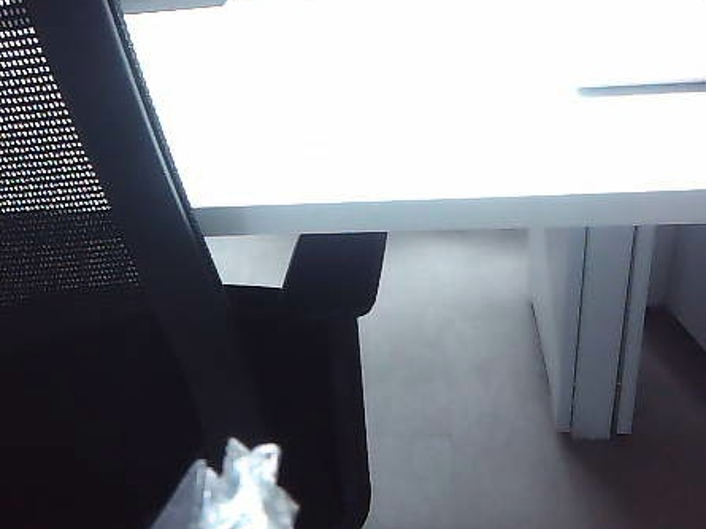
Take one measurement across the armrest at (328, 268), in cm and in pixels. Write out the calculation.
Actual size ≈ 7.7 cm
Edge pixels: (291, 263), (379, 276)
Size in the image = √((379 - 291)² + (276 - 263)²) = 89 px
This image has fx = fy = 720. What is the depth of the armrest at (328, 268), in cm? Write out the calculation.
Depth = focal length × actual size / size in the image = 720 × 7.7 / 89 = 62.3 cm
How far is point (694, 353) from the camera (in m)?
1.326
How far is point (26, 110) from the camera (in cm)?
38.0
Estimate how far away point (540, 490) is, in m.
1.128
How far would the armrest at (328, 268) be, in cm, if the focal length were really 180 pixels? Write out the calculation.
Depth = focal length × actual size / size in the image = 180 × 7.7 / 89 = 15.6 cm
